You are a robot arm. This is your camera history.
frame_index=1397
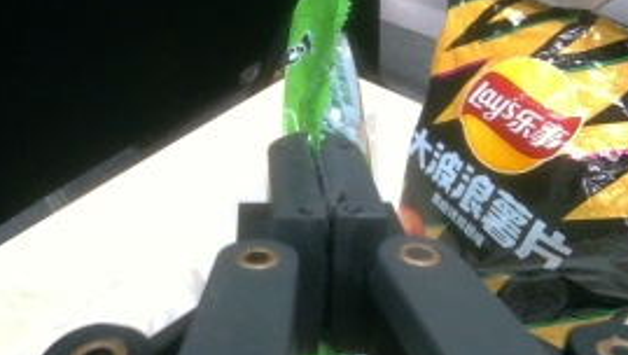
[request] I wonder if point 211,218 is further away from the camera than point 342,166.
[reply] yes
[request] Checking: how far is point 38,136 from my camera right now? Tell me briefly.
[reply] The camera is 119.8 cm from point 38,136.
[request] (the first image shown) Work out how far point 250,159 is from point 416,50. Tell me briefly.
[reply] It comes to 140.3 cm.
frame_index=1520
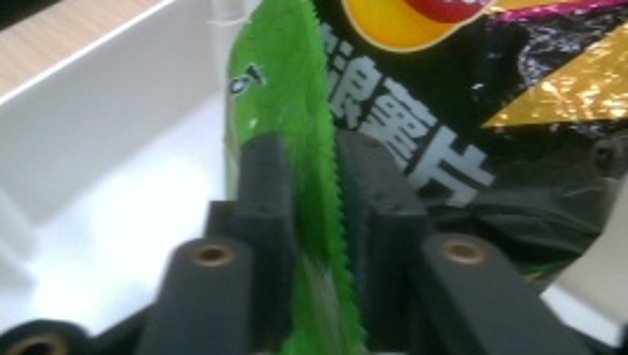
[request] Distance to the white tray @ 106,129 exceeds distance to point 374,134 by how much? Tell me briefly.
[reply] Something like 11.0 cm.
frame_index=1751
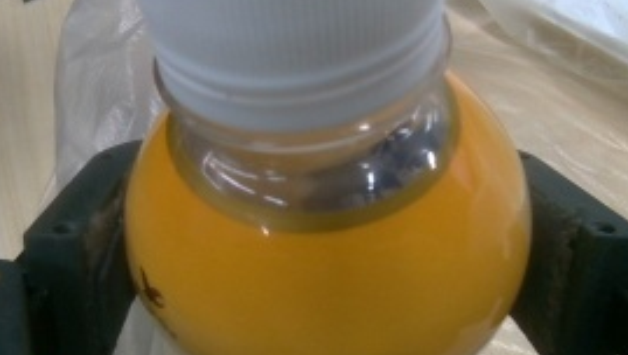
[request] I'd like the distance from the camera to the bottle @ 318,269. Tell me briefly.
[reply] Maybe 6.4 cm.
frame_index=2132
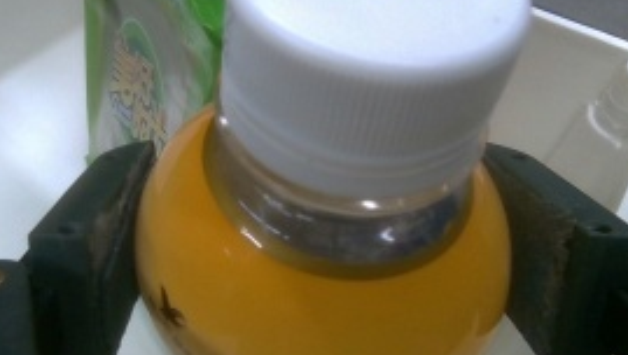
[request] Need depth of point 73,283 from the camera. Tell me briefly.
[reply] The depth is 6.7 cm.
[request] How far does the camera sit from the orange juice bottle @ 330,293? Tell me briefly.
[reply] The camera is 6.5 cm from the orange juice bottle @ 330,293.
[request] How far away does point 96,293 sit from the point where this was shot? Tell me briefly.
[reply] The depth is 6.8 cm.
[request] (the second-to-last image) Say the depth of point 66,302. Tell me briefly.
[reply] The depth is 6.8 cm.
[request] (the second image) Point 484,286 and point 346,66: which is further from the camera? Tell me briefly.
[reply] Point 346,66 is further.
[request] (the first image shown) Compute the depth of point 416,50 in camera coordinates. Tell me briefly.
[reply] Close to 176.8 cm.
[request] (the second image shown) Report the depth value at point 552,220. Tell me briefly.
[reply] 14.4 cm.
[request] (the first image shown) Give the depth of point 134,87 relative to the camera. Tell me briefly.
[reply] About 131.5 cm from the camera.
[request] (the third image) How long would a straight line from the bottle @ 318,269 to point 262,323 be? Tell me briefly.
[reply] roughly 1.0 cm
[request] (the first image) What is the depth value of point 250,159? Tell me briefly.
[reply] I'd estimate 49.5 cm.
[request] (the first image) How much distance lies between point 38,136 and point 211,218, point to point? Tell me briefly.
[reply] Close to 97.1 cm.
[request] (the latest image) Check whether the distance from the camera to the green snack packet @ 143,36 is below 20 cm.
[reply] yes
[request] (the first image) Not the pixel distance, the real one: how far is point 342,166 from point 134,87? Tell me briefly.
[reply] Estimated: 133.7 cm.
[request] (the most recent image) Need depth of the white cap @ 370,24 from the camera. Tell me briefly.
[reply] About 4.8 cm from the camera.
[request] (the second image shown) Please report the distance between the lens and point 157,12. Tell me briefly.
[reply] Around 25.5 cm.
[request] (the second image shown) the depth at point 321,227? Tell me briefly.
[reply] 9.2 cm.
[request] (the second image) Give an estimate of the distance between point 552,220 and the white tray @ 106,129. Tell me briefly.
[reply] Approximately 21.9 cm.
